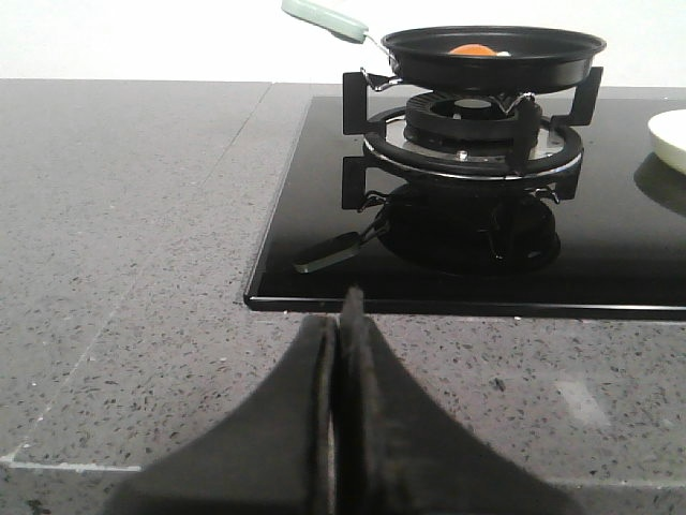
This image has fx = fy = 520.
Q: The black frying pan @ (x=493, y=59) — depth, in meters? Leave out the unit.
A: 0.335
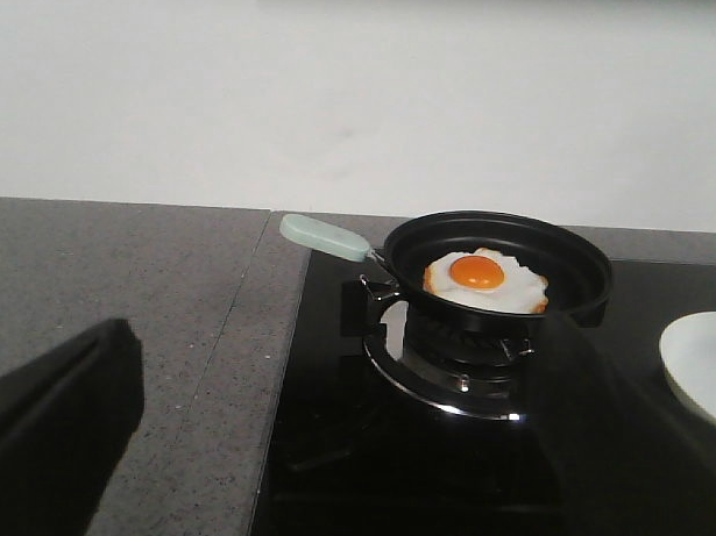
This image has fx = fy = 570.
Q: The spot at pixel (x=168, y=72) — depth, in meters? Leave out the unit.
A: 0.627
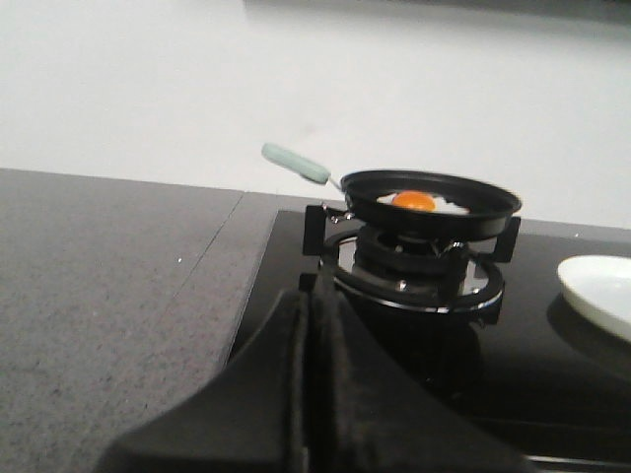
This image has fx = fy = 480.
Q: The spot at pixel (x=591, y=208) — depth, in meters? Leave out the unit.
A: 0.752
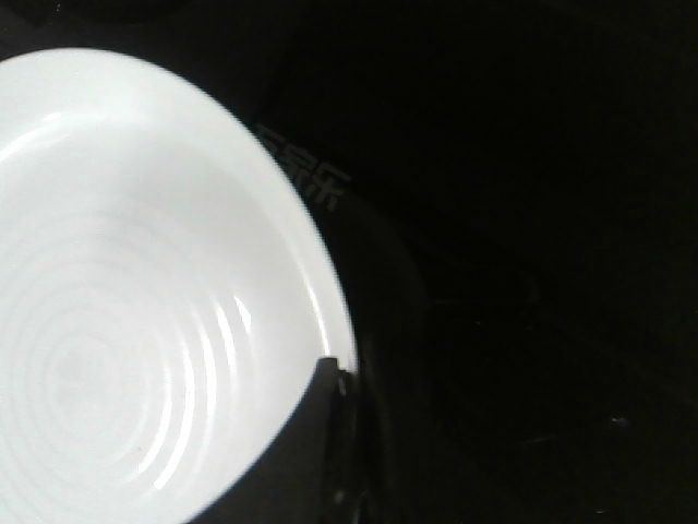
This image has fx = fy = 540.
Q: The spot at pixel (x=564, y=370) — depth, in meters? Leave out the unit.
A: 0.174
